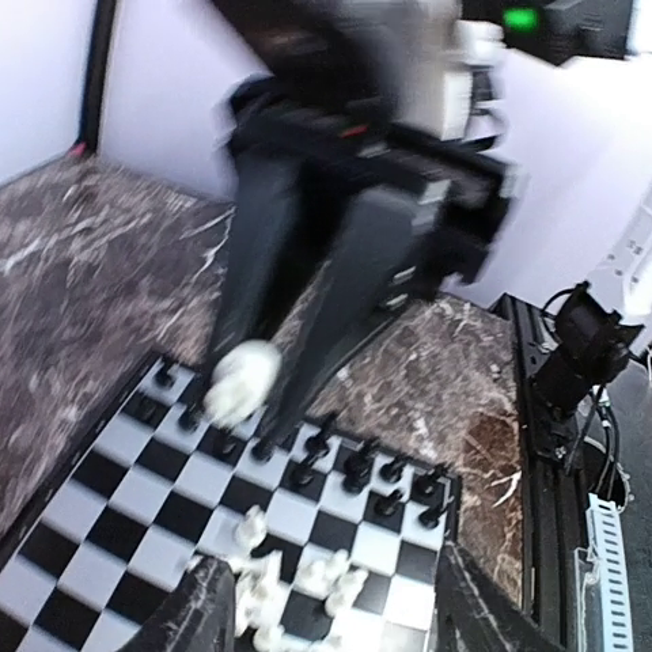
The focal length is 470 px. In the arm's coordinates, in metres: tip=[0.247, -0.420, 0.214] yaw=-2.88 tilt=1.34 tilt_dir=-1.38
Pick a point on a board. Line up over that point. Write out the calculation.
Board: pixel (141, 499)
Spot straight below the gripper: below the picture
Error right in the picture ≈ -0.074 m
Error up in the picture ≈ 0.106 m
Picture right, in the arm's axes = (cos(yaw), sin(yaw)) = (cos(-2.88), sin(-2.88)) = (-0.966, -0.259)
Picture up, in the arm's axes = (-sin(yaw), cos(yaw)) = (0.259, -0.966)
Move = error right · picture right + error up · picture up = -0.074 · (-0.966, -0.259) + 0.106 · (0.259, -0.966) = (0.099, -0.083) m
New position = tip + move = (0.247, -0.420) + (0.099, -0.083) = (0.346, -0.503) m
Distance to move = √(0.099² + (-0.083)²) = 0.129 m
Lined up to begin with (within 0.02 m)? 0.129 ≥ 0.02, so no
